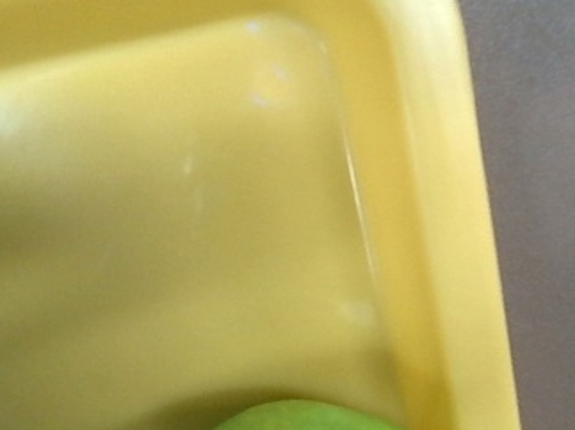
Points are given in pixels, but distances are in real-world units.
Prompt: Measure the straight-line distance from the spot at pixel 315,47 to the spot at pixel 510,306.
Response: That's roughly 0.077 m.

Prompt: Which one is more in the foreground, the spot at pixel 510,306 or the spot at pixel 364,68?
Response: The spot at pixel 364,68, it seems.

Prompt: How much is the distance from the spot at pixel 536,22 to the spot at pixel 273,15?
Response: They're about 0.058 m apart.

